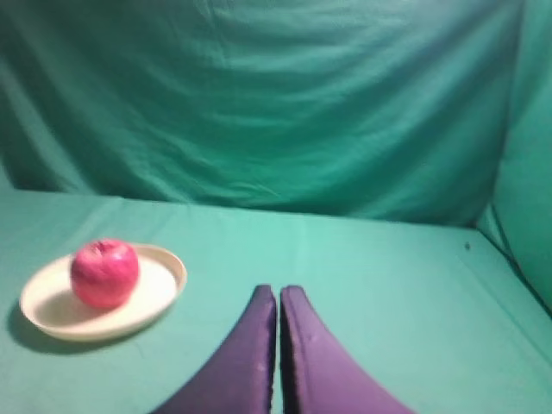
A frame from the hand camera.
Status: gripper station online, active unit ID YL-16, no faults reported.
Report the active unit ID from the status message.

YL-16

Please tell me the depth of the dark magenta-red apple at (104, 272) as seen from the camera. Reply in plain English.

By my estimate, the dark magenta-red apple at (104, 272) is 482 millimetres from the camera.

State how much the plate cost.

Can't tell from the photo

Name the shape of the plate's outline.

Round

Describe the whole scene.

A red, apple-like fruit rests on a pale cream plate at the left of a green-covered surface. Green fabric hangs behind it and along the right side. The dark tips of a gripper reach in from the bottom of the view, and the rest of the surface is mostly empty.

